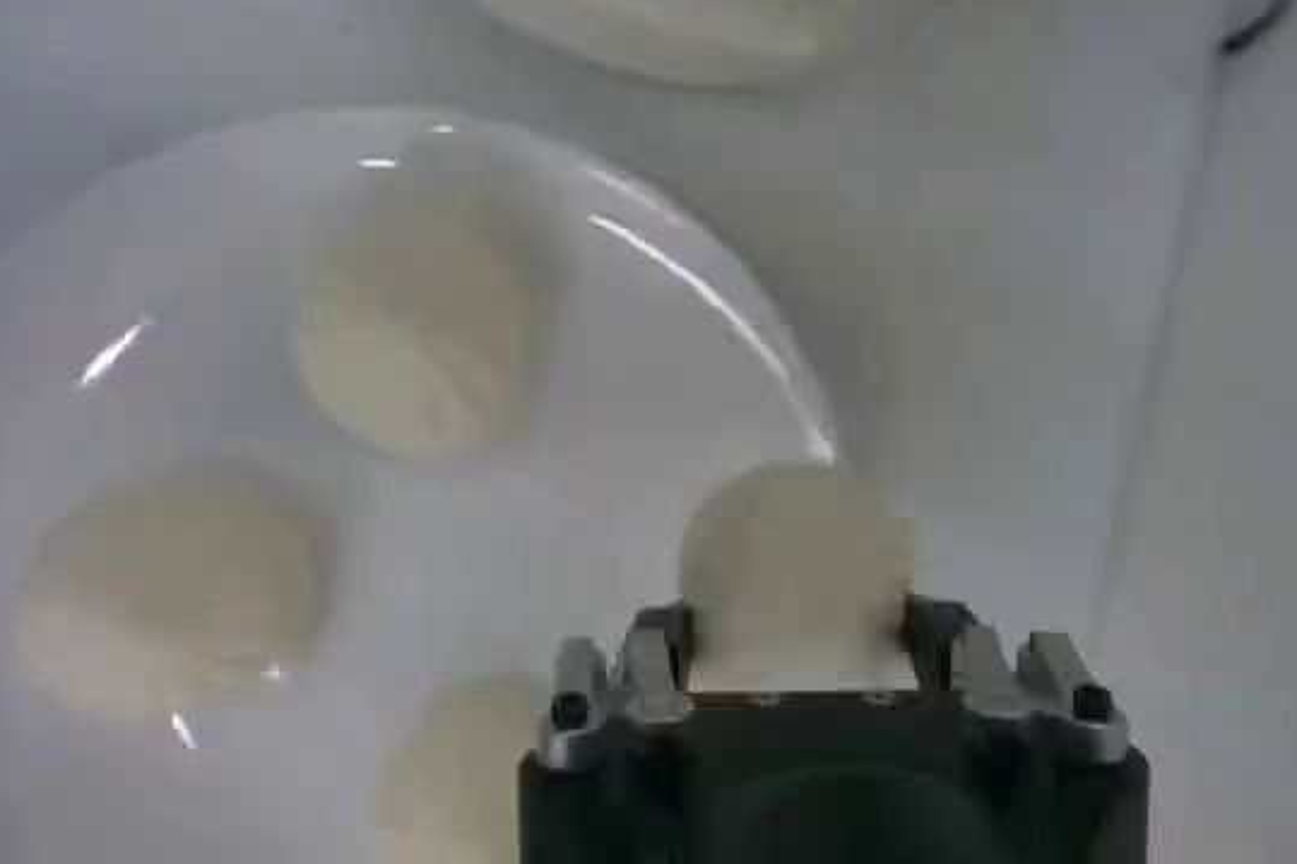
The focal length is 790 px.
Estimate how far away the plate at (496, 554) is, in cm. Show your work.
True size: about 20.4 cm
Opposite edges: (412, 111), (412, 723)
Size in pixels = 723 - 111 = 612 px
Distance from the camera = focal length * true size / size in pixels = 790 * 20.4 / 612 = 26.3 cm
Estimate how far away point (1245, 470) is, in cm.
35.5
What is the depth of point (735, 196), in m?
0.304
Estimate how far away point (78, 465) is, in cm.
24.2
